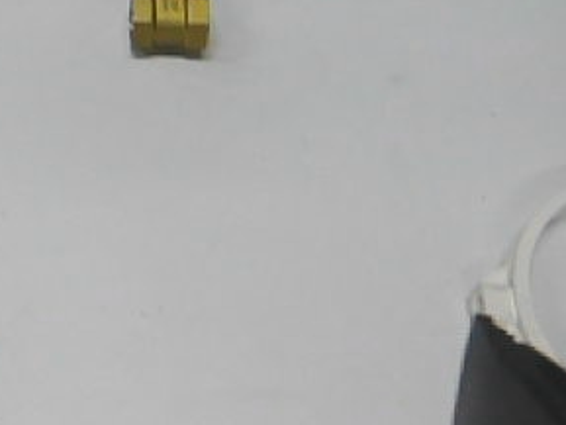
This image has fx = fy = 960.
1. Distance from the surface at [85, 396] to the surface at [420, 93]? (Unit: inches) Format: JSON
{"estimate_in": 8.0}
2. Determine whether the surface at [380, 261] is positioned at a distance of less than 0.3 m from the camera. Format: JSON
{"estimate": false}
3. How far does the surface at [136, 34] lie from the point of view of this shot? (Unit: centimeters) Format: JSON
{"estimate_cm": 41.0}
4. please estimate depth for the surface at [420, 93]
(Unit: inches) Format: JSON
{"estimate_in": 17.2}
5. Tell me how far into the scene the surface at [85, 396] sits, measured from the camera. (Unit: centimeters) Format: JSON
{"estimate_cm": 34.0}
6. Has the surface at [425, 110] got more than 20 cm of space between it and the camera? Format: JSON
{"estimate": true}
